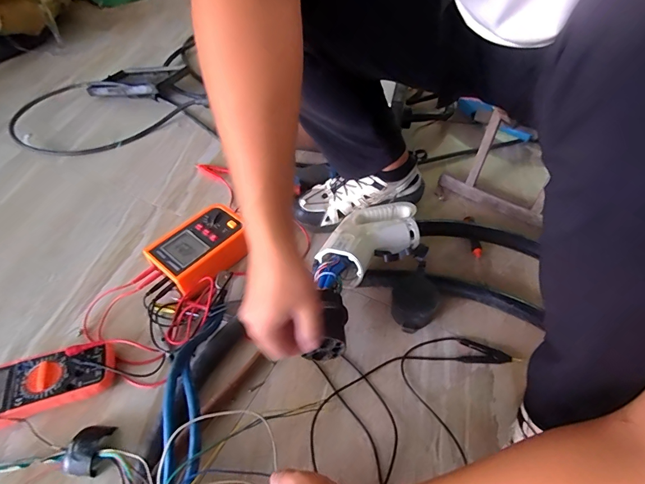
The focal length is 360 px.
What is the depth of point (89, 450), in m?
0.444
